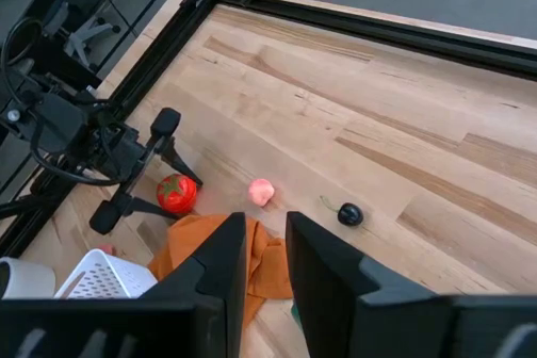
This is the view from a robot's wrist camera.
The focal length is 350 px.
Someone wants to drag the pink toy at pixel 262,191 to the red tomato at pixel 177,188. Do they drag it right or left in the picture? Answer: Left
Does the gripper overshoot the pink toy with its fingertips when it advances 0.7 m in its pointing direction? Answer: Yep
